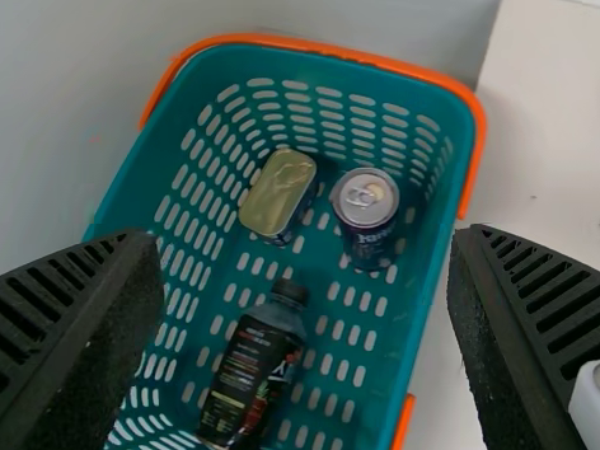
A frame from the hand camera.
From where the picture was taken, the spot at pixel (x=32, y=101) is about 424 mm away.
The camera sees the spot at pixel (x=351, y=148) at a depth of 542 mm.
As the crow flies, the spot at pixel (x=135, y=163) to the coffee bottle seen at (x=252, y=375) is 214 mm.
